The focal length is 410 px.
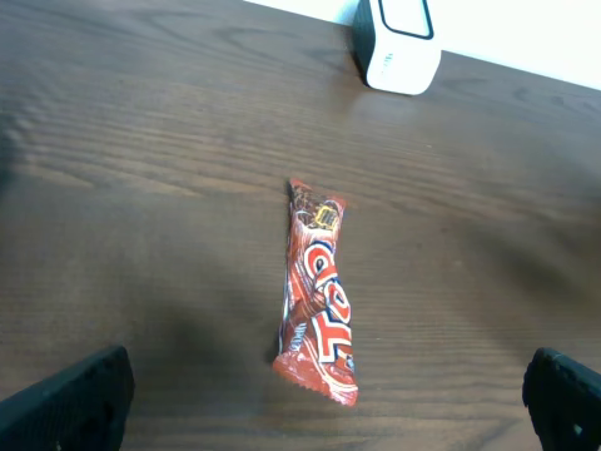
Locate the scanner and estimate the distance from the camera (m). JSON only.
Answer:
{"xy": [398, 36], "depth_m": 0.450}

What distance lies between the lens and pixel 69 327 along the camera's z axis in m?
0.239

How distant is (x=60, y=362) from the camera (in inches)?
8.92

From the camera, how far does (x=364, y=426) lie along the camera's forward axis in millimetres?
246

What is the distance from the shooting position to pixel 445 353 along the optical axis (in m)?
0.292

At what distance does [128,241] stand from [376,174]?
0.752ft

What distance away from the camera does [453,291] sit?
0.331 m

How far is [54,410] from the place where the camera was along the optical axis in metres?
0.076

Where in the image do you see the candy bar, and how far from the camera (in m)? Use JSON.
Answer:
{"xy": [317, 292], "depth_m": 0.261}

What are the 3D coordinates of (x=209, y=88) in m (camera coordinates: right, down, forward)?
(-0.089, -0.135, 0.406)

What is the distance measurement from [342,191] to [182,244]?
0.492 ft

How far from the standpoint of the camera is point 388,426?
0.819ft

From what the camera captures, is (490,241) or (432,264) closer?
(432,264)

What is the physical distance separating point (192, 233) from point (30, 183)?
4.46 inches

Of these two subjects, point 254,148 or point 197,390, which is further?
point 254,148

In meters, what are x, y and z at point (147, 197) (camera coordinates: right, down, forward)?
(-0.113, -0.021, 0.308)

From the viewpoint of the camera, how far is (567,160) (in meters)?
0.522

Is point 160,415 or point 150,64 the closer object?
point 160,415

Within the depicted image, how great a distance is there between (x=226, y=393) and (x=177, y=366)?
0.033m
